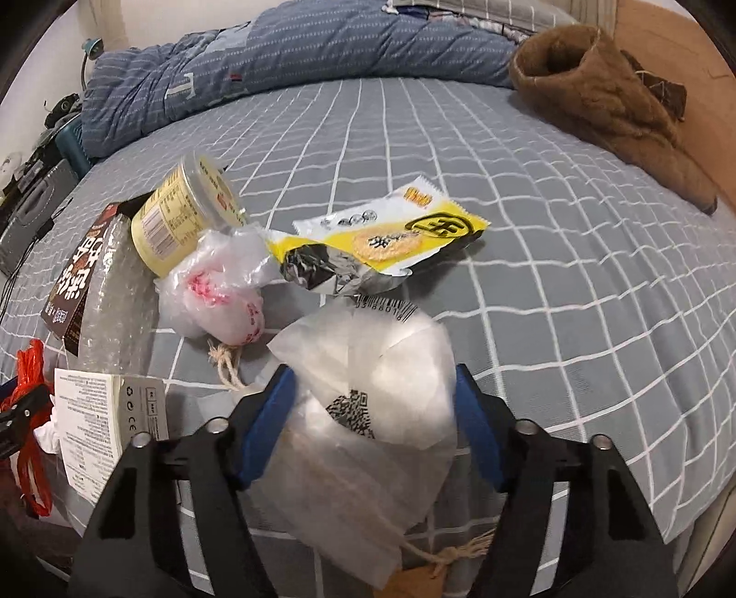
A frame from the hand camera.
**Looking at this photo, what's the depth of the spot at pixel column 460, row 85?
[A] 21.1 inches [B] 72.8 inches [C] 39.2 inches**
[A] 21.1 inches

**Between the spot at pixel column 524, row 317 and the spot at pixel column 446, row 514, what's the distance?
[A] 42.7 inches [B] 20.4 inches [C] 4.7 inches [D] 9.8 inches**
[C] 4.7 inches

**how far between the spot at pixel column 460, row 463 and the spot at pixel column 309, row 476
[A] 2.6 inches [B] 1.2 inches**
[A] 2.6 inches

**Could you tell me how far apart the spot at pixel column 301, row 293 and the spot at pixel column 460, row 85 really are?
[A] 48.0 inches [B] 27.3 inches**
[B] 27.3 inches

